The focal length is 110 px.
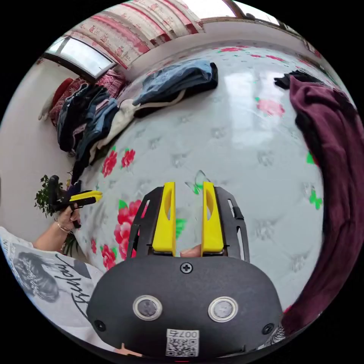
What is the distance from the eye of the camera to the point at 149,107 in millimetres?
454

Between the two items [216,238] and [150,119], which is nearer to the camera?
[216,238]

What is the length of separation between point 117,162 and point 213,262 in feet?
1.85

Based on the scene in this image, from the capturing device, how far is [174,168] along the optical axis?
0.981ft

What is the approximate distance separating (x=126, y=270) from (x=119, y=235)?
35.9 cm

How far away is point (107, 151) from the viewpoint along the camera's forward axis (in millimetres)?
589

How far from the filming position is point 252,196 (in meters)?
0.19

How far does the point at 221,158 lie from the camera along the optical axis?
0.24 meters

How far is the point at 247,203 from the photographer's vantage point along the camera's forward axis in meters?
0.19

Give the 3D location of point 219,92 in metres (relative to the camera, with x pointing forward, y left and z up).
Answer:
(0.310, -0.156, 0.367)

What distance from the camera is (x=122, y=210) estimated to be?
34.7cm

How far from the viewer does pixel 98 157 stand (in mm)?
633

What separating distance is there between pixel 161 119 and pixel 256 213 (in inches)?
18.57

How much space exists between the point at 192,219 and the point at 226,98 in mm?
419

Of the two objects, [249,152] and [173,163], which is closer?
[249,152]

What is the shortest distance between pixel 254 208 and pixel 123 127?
2.400ft

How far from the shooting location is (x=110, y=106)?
51.2 cm

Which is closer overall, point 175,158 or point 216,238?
point 216,238

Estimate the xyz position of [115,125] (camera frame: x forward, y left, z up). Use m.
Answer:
(0.543, 0.405, 0.373)

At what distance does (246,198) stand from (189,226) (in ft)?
0.45

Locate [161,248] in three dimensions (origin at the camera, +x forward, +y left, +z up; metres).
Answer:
(0.060, 0.012, -0.040)

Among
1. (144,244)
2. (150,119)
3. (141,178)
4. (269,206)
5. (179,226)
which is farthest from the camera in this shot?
(150,119)

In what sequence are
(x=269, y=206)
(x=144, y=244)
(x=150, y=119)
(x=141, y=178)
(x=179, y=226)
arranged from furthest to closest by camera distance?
(x=150, y=119)
(x=141, y=178)
(x=179, y=226)
(x=269, y=206)
(x=144, y=244)
